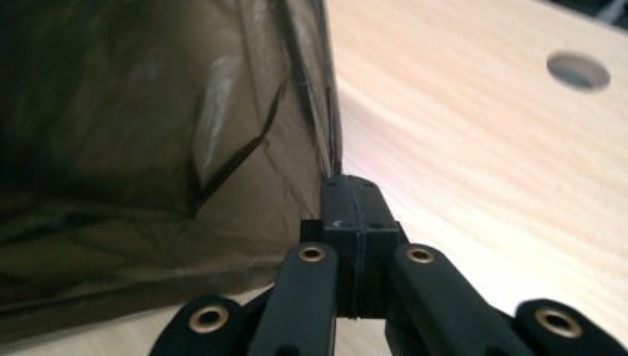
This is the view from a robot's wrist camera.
Compared with the surface at column 236, row 211, the surface at column 556, row 80 is farther from the lens by 2.4 in.
The camera's distance to the surface at column 397, row 135 comes out to 9.5 in.
The nearer to the camera, of the surface at column 453, row 135 and the surface at column 116, row 205, is the surface at column 116, row 205.
Along the camera's viewing axis, the surface at column 102, row 273 is 7.4 in out.
The camera sees the surface at column 619, row 168 at a depth of 8.7 in.
